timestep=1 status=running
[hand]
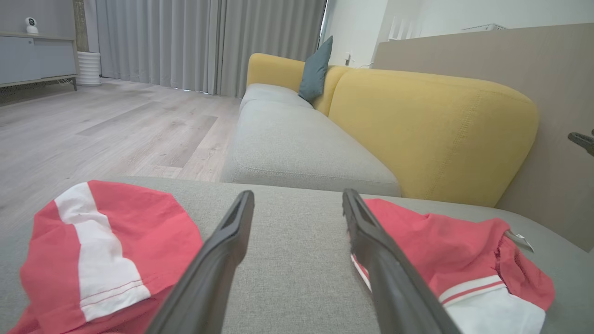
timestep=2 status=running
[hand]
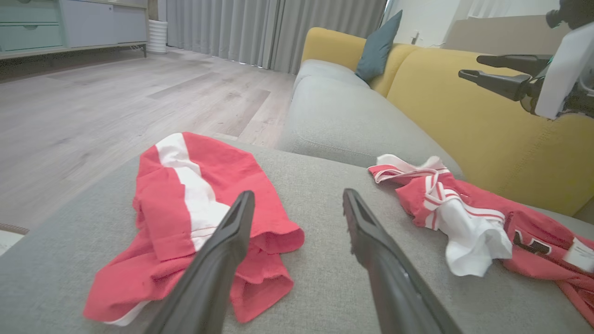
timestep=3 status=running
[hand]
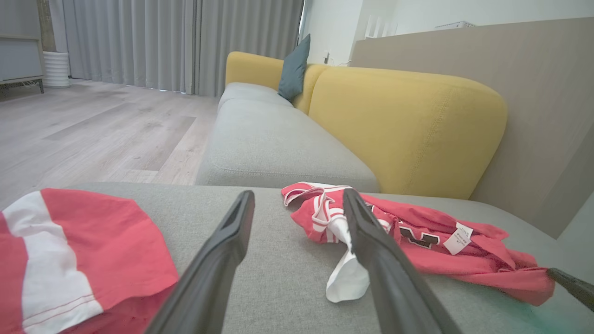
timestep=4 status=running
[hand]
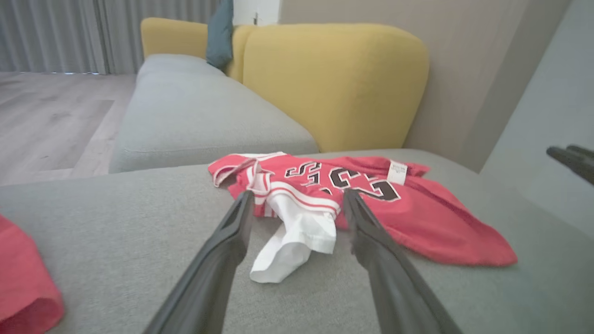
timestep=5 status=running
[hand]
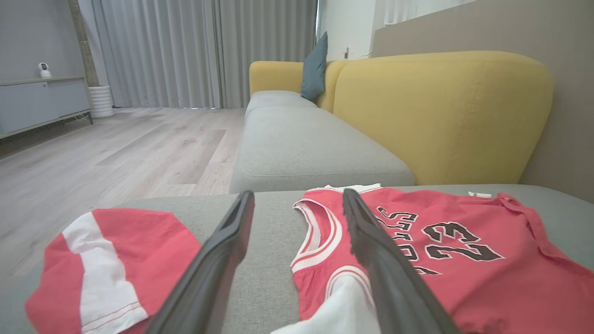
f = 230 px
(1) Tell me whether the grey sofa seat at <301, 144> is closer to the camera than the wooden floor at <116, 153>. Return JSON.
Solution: {"result": true}
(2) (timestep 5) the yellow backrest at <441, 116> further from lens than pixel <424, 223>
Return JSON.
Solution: {"result": true}
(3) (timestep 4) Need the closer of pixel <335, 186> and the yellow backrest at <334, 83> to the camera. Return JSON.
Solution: {"result": "pixel <335, 186>"}
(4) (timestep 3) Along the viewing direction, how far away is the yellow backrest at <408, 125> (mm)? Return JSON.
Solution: {"result_mm": 700}
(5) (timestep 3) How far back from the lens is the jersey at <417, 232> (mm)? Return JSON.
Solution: {"result_mm": 329}
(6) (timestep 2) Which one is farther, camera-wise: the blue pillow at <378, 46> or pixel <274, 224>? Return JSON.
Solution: {"result": "blue pillow at <378, 46>"}
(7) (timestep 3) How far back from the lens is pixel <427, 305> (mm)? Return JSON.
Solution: {"result_mm": 55}
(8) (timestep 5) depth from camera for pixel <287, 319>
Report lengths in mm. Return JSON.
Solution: {"result_mm": 219}
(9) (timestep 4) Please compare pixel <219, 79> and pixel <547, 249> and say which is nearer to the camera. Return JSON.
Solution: {"result": "pixel <547, 249>"}
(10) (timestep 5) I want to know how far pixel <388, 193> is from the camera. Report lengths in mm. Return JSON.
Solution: {"result_mm": 433}
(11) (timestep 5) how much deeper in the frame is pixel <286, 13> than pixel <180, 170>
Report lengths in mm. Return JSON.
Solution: {"result_mm": 1752}
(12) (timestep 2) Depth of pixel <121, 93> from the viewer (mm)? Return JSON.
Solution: {"result_mm": 1466}
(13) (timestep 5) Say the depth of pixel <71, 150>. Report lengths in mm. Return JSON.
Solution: {"result_mm": 1642}
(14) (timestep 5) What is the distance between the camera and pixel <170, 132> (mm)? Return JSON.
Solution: {"result_mm": 2161}
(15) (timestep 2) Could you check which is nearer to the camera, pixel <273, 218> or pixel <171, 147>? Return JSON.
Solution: {"result": "pixel <273, 218>"}
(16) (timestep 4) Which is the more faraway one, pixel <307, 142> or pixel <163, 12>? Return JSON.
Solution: {"result": "pixel <163, 12>"}
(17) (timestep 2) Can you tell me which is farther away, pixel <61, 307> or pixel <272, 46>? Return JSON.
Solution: {"result": "pixel <272, 46>"}
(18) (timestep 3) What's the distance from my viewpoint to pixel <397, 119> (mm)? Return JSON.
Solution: {"result_mm": 751}
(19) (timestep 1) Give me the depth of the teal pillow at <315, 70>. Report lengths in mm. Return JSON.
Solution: {"result_mm": 1821}
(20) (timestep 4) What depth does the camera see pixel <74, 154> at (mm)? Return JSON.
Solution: {"result_mm": 1060}
